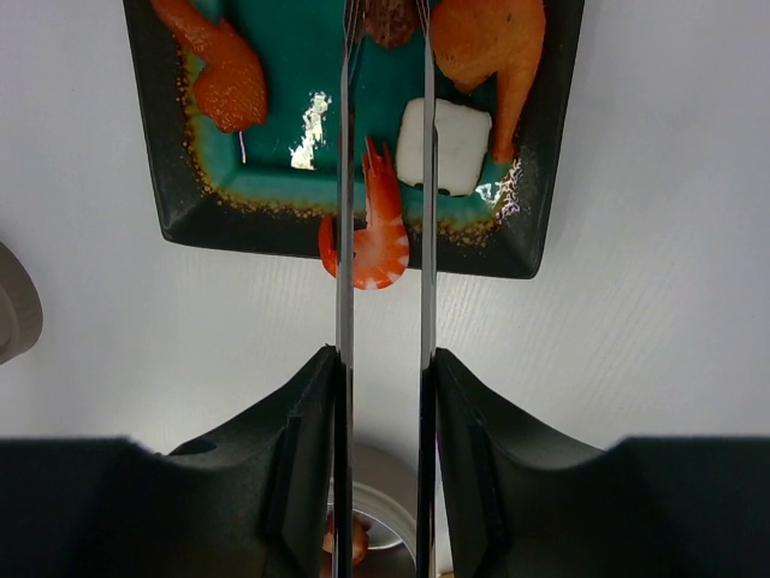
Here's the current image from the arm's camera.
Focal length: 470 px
Counting pixel rows from the top of the image, which of the shrimp at pixel [378, 247] or the white cube at pixel [443, 146] has the higher row index?
the shrimp

Between saying the black plate at pixel [529, 241] is on the photo's right and saying it is on the photo's left, which is accurate, the first or the second?
the first

